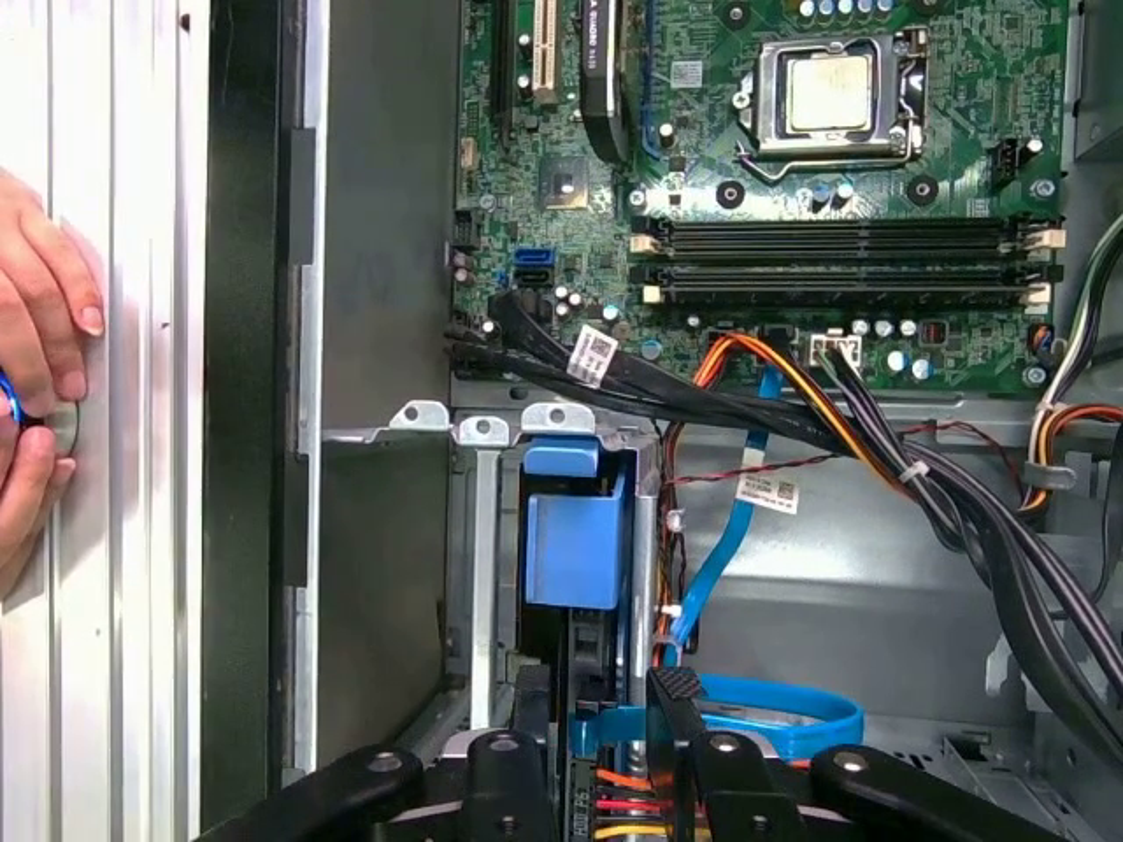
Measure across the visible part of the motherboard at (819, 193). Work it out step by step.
Physical span: about 24.6 cm
Opposite edges: (456, 187), (1059, 197)
Span in pixels = sqrt((1059 - 456)^2 + (197 - 187)^2) = 603 px
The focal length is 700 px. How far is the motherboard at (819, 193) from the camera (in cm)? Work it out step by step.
Distance from the camera = focal length * physical span / span in pixels = 700 * 24.6 / 603 = 28.6 cm
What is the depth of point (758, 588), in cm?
31.1
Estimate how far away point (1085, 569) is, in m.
0.221
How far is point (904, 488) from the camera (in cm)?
23.0
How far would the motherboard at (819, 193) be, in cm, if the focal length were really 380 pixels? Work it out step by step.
Distance from the camera = focal length * physical span / span in pixels = 380 * 24.6 / 603 = 15.5 cm
